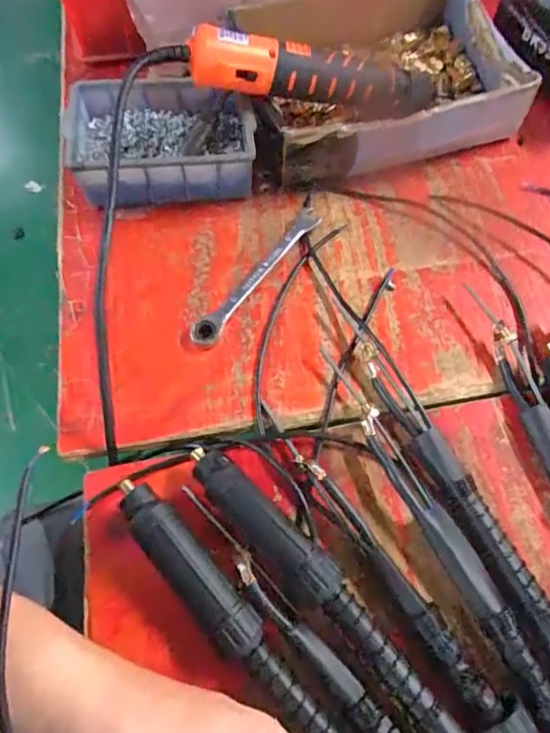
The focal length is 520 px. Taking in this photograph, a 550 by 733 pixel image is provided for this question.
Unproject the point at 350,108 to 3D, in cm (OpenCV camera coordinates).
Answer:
(6.8, -23.1, 45.4)

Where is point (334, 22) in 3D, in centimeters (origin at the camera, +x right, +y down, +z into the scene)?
(5.8, -33.6, 49.4)

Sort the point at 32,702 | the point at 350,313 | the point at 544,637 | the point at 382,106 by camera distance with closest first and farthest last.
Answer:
the point at 32,702 < the point at 544,637 < the point at 350,313 < the point at 382,106

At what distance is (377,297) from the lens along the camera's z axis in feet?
1.345

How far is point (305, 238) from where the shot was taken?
43.0cm

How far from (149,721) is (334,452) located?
0.608ft

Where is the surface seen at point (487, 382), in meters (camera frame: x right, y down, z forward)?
(0.158, 0.012, 0.380)

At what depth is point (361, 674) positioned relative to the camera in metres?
0.287

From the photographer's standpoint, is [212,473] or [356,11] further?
[356,11]

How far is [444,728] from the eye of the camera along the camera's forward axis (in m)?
0.271

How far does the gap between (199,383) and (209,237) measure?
5.20 inches

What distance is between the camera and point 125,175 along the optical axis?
16.12 inches

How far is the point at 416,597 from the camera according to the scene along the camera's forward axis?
31.4 centimetres

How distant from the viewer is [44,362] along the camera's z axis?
133.3 cm

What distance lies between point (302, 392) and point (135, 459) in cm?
12.5

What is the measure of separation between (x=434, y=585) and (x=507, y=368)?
165mm

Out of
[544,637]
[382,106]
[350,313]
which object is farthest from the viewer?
[382,106]

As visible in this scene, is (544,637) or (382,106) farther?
(382,106)

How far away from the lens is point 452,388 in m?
0.379

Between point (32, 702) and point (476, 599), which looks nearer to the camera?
point (32, 702)

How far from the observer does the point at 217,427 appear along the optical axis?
365 mm

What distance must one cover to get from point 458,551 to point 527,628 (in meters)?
0.053

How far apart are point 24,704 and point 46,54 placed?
247.6cm
